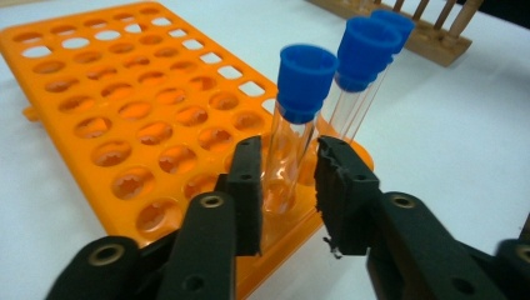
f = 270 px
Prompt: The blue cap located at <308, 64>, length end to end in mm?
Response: 19 mm.

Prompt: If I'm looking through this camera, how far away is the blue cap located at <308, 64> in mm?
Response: 67 mm.

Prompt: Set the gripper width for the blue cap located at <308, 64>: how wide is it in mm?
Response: 13 mm.

